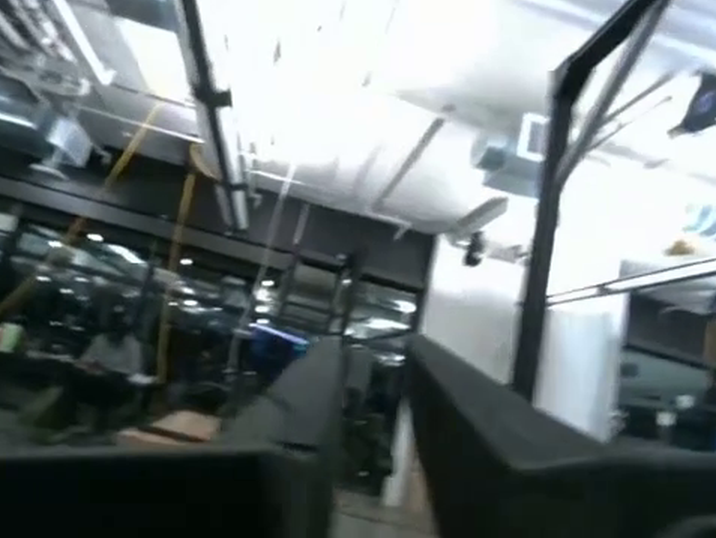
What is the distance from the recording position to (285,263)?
4916mm

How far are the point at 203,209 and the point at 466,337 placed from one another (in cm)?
292.8

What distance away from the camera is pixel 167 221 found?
4.792 m

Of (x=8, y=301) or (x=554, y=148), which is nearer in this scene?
(x=554, y=148)

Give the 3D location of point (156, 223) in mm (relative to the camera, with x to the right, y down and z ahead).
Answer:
(-2015, -458, 4773)

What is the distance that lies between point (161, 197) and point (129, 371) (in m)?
1.744

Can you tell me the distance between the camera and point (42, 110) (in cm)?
403.7

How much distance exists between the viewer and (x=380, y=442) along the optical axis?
6.518 ft

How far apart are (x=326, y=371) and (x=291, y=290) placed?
4.788 meters

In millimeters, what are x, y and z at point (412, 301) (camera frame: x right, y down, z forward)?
(566, 343, 5184)

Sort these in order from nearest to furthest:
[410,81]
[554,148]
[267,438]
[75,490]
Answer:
[75,490], [267,438], [554,148], [410,81]

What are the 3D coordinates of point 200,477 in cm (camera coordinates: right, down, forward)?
(-1.1, 1.5, 3.4)

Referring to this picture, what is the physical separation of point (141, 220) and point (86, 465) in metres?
5.199

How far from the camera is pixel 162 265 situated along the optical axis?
4.701 m

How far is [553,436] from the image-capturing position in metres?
0.063

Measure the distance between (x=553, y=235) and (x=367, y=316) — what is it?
4312mm

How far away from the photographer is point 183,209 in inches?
190.88

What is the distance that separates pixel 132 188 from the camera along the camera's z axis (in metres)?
4.804

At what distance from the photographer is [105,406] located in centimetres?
427.2

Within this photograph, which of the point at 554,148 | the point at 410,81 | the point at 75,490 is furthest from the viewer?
the point at 410,81

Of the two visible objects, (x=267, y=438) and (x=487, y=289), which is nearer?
(x=267, y=438)

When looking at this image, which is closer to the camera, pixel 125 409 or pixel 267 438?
pixel 267 438

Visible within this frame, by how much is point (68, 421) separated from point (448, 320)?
3.669 m
